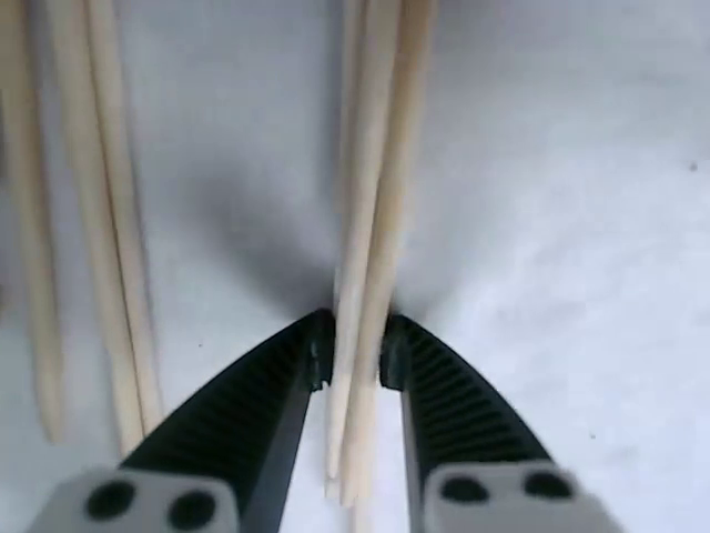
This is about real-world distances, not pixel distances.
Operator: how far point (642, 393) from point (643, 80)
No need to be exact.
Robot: about 8cm
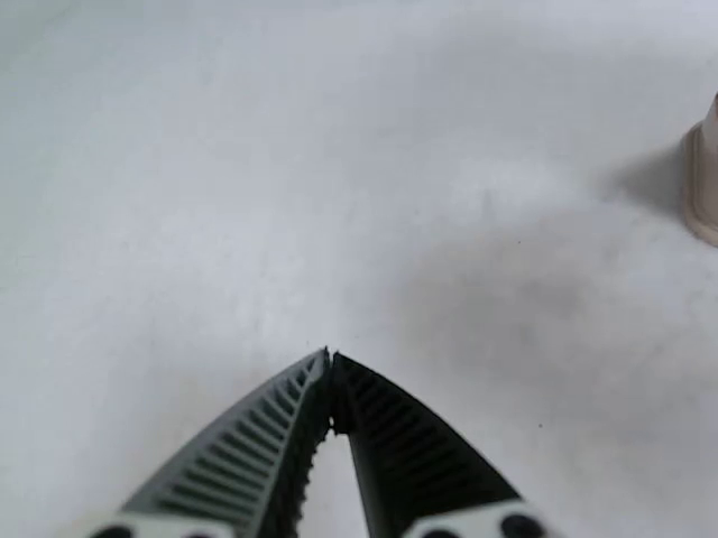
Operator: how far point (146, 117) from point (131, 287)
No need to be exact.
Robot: about 10cm
